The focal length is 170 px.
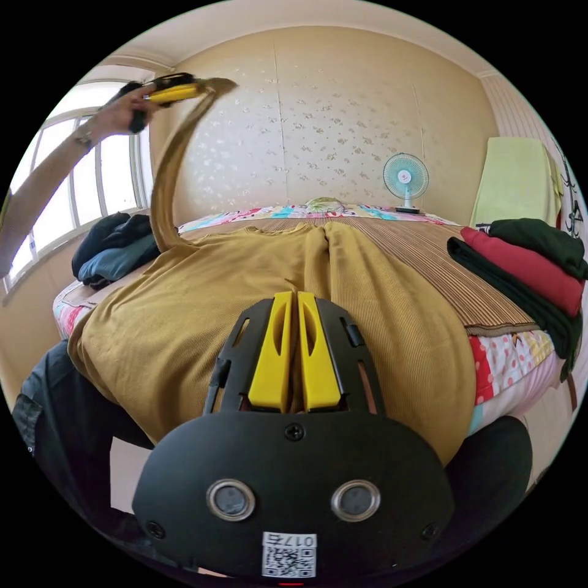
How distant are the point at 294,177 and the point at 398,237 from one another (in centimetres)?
152.2

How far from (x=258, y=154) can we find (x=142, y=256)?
1.662 meters

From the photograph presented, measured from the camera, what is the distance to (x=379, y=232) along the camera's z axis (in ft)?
1.784

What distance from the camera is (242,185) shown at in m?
1.625

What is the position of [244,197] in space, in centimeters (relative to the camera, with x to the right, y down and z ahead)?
(-55.0, -115.1, 170.2)

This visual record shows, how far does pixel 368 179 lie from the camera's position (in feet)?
4.645

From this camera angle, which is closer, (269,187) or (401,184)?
(401,184)

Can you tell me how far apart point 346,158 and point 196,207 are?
1829 mm

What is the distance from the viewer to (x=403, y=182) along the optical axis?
44.67 inches

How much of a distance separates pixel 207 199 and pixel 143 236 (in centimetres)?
162.5

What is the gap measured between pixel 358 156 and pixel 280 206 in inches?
38.60

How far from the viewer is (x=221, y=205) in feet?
5.791

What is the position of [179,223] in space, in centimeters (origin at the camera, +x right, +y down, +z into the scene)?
(-153.5, -102.1, 189.6)

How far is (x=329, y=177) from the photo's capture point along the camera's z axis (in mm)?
1483

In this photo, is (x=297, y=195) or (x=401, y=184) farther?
(x=297, y=195)

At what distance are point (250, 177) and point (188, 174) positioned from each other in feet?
2.758

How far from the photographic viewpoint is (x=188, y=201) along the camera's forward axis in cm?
173.9

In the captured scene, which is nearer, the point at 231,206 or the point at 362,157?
the point at 362,157

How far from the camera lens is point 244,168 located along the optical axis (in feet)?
4.941

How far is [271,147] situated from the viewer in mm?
1355

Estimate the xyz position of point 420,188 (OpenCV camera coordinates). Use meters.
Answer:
(1.135, -0.984, 1.076)
